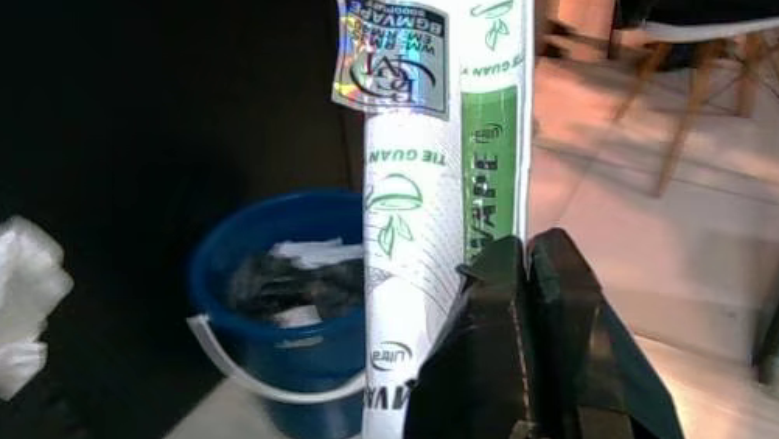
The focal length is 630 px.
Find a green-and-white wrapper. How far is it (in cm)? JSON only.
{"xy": [414, 217], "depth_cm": 11.6}
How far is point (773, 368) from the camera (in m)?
0.955
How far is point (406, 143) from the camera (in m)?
0.118
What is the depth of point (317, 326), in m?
0.744
